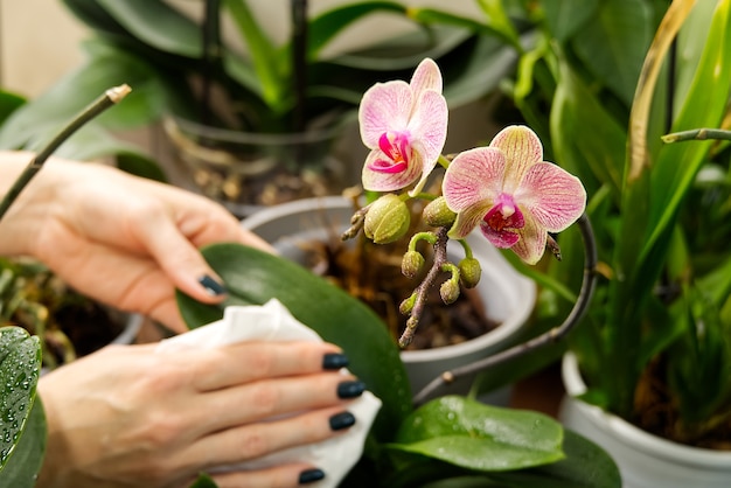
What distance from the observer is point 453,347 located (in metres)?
0.63

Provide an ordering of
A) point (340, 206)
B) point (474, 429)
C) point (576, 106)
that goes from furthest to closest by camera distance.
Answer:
point (340, 206), point (576, 106), point (474, 429)

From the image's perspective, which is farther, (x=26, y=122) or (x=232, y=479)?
(x=26, y=122)

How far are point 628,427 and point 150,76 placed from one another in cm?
62

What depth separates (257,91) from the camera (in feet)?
3.09

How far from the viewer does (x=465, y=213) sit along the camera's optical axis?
0.27m

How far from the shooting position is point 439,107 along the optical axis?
0.89 ft

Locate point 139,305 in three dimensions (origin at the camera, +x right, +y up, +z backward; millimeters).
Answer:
(-187, -51, -683)

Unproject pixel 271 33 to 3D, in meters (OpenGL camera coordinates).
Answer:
(-0.11, 0.25, -1.00)

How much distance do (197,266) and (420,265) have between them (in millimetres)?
306

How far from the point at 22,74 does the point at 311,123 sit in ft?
1.82

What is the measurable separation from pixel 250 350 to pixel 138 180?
218 millimetres

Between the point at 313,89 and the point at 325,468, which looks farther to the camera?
the point at 313,89

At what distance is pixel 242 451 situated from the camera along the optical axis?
20.1 inches

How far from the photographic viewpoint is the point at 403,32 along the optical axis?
96 cm

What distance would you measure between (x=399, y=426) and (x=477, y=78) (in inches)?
16.6

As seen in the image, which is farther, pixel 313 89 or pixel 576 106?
pixel 313 89

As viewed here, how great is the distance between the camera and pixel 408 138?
29 cm

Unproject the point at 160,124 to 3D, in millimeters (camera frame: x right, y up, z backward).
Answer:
(-246, 144, -994)

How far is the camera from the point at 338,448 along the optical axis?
0.52 metres

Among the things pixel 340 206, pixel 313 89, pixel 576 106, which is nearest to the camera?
pixel 576 106

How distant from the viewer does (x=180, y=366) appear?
1.64 ft

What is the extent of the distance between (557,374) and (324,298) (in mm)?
274
